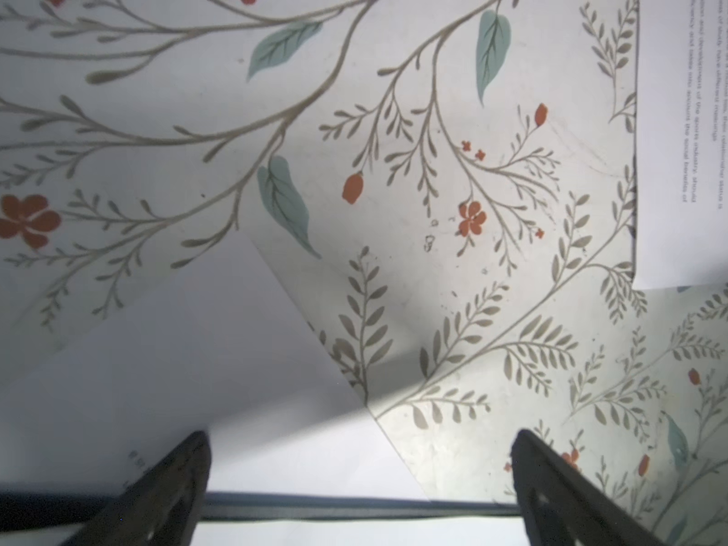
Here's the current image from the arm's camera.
The spot at <596, 365> is more remote from the camera than the spot at <206, 215> by 1.8 inches.
The range from the camera to the spot at <109, 102> is 3.4 inches.
As far as I can tell, the spot at <127, 371> is 3.5 inches from the camera.
A straight line from the spot at <596, 365> to the spot at <78, 177> would be 8.1 inches long.
The spot at <51, 339> appears at a camera distance of 3.3 inches.
Along the camera's viewing axis, the spot at <78, 177> is 3.3 inches out.
From where the picture was taken, the spot at <79, 189> is about 3.4 inches away.
